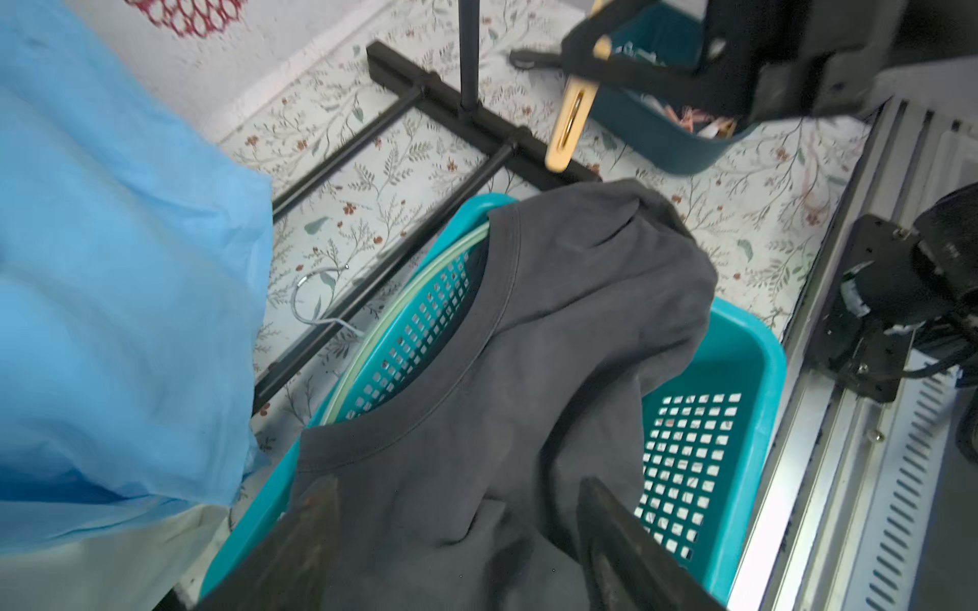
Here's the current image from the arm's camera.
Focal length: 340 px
Centering the claw on the yellow-orange clothespin at (582, 90) means moving it 5.7 centimetres right and 9.9 centimetres up.
The lateral shift required before the jaws line up with the teal basket at (731, 380) is 19.9 centimetres right.
For the fingertips to be even with the yellow-orange clothespin at (582, 90), the arm must advance 12.9 centimetres.
